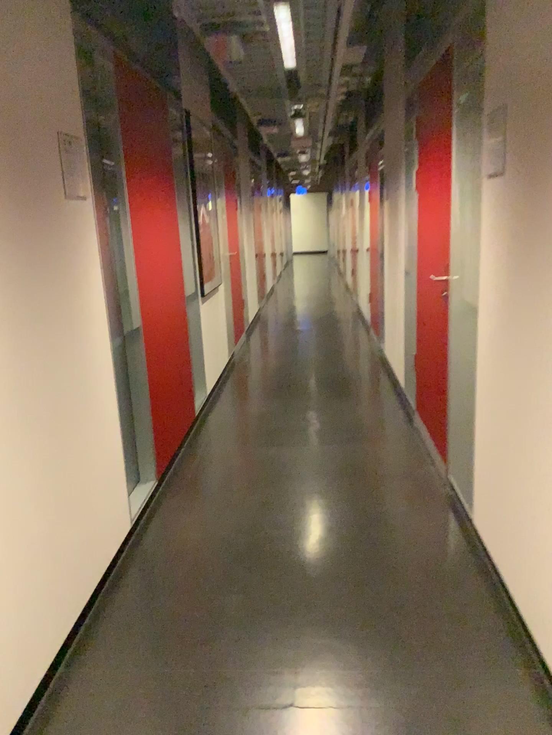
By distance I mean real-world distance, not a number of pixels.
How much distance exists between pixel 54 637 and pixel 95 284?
1273 mm

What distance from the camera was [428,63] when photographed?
9.91ft

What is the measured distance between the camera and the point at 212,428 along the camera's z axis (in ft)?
13.8

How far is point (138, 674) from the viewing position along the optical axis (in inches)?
76.1

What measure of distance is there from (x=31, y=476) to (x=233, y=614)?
0.90 m

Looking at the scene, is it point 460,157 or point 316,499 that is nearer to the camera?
point 460,157

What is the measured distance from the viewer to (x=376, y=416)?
4.27 meters

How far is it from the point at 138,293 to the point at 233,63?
1.62m

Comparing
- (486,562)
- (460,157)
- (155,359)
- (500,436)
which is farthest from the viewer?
(155,359)

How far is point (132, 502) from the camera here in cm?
283

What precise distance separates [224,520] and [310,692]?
3.78 ft

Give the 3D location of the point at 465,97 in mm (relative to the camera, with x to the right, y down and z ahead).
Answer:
(744, -1022, 2385)

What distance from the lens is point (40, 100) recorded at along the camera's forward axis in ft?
6.37

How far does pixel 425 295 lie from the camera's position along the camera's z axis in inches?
139

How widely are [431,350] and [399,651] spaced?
1.79 metres

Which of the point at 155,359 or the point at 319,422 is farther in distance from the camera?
the point at 319,422

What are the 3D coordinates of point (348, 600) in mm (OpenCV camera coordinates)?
(269, 885, 2248)

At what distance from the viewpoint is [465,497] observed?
2.69 metres

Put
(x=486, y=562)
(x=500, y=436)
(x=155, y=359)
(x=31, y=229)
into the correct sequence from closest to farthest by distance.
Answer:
1. (x=31, y=229)
2. (x=500, y=436)
3. (x=486, y=562)
4. (x=155, y=359)

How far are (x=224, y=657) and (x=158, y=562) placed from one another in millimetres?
666

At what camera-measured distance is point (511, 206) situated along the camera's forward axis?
1.91 metres

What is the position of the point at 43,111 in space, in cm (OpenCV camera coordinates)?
(-74, -79, 196)

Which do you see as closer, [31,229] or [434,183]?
[31,229]
